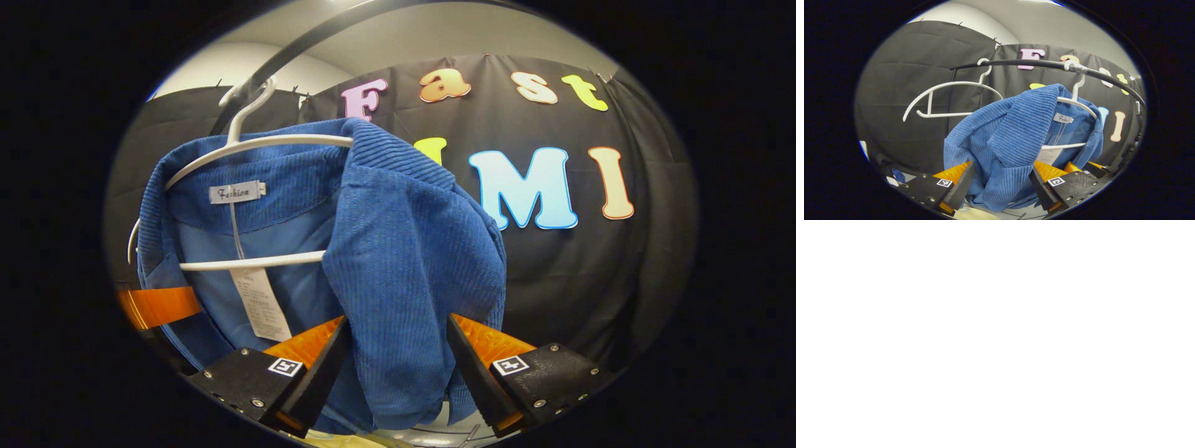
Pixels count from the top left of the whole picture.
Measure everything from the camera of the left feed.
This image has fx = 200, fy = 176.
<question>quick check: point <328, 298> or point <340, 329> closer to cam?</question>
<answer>Point <340, 329></answer>
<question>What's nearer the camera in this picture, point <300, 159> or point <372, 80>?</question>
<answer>Point <300, 159></answer>
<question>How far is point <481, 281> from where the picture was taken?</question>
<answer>Around 0.120m</answer>
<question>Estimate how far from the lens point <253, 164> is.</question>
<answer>Around 0.113m</answer>
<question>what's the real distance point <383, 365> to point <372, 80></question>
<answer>Around 1.177m</answer>
